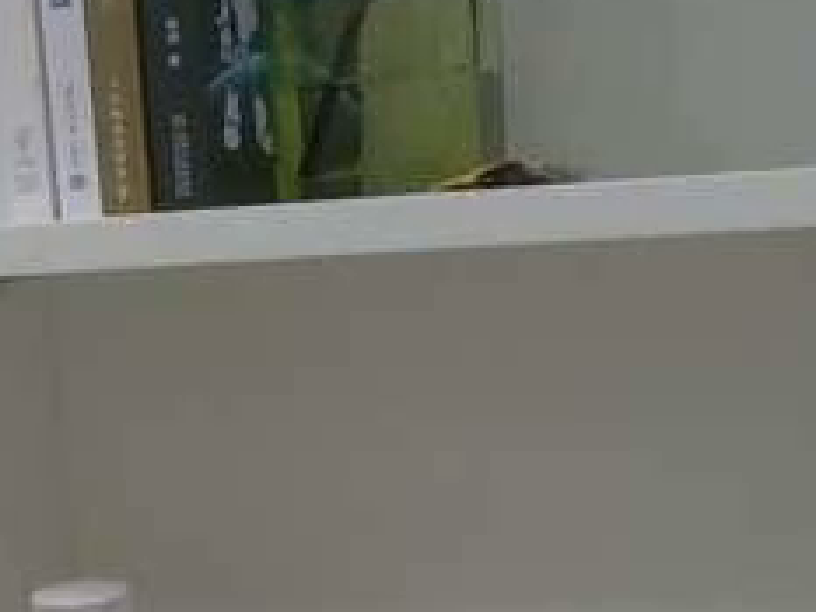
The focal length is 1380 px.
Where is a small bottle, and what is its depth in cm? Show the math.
Position in the image: (386, 68)
Edges: (268, 59), (499, 42)
Size in pixels = √((499 − 268)² + (59 − 42)²) = 232 px
Real size ≈ 9.5 cm
Depth = focal length × real size / size in pixels = 1380 × 9.5 / 232 = 56.5 cm
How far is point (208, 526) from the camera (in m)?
0.746
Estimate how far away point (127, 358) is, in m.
0.739
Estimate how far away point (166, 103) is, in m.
0.515
